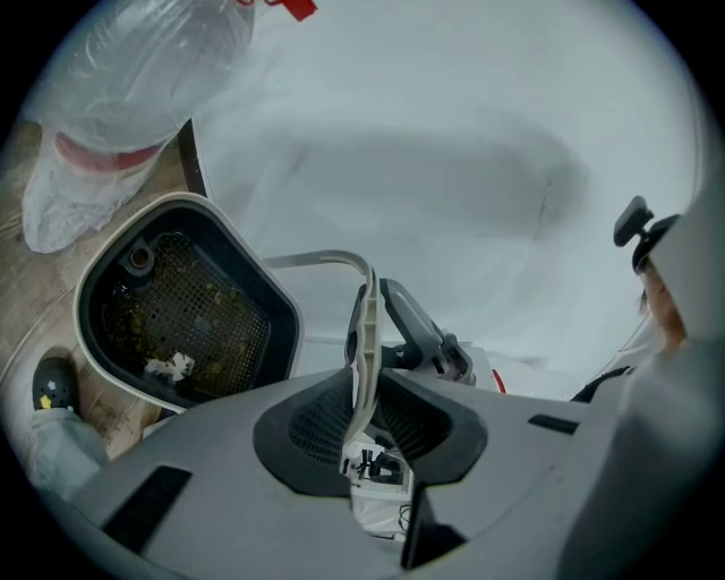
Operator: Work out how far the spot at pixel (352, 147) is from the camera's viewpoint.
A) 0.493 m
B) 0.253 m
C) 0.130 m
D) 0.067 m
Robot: B
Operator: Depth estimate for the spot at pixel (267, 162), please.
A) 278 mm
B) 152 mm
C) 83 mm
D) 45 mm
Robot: A
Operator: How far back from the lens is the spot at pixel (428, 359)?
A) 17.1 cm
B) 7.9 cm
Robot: A
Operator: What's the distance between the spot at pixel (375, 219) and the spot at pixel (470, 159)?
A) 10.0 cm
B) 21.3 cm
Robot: B
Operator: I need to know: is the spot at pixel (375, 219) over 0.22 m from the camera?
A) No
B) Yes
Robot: B
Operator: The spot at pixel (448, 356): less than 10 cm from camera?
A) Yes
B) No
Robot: B
